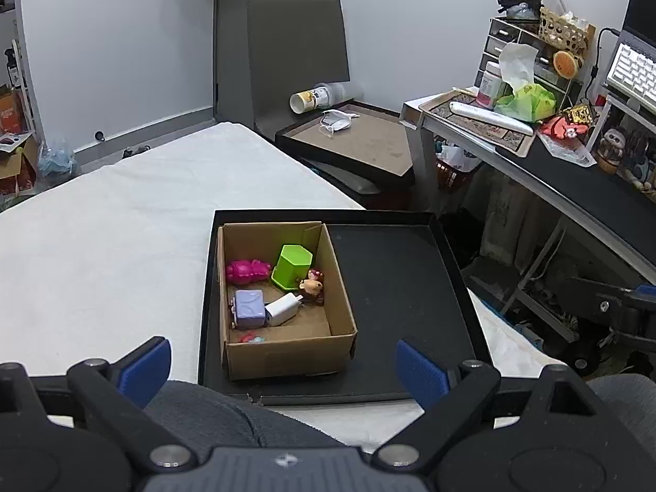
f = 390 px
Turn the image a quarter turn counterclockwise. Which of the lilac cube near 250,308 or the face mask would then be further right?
the lilac cube
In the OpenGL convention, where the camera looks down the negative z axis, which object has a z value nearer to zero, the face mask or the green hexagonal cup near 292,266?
the green hexagonal cup
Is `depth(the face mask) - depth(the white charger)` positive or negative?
positive
